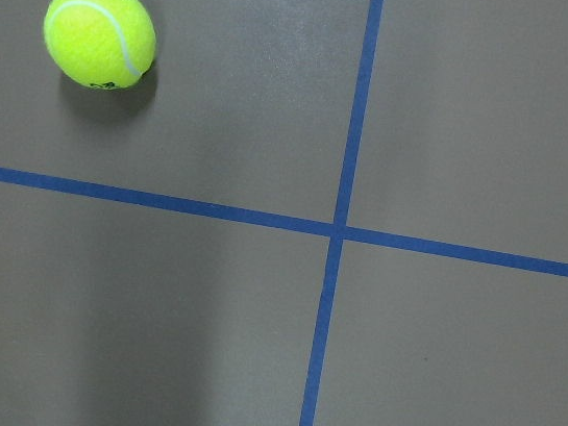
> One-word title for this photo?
Crossing
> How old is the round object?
The photo can't show how old it is.
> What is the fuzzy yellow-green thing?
A tennis ball
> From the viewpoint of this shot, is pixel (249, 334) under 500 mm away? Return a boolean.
true
